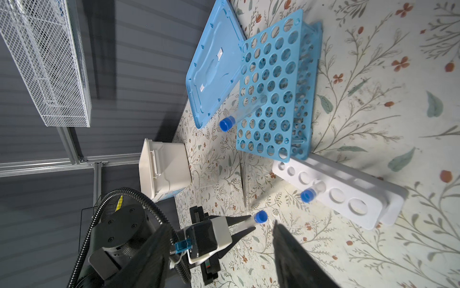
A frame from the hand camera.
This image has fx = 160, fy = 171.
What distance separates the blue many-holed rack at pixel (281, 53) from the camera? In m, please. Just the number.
0.248

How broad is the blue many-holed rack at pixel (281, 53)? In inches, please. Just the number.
5.3

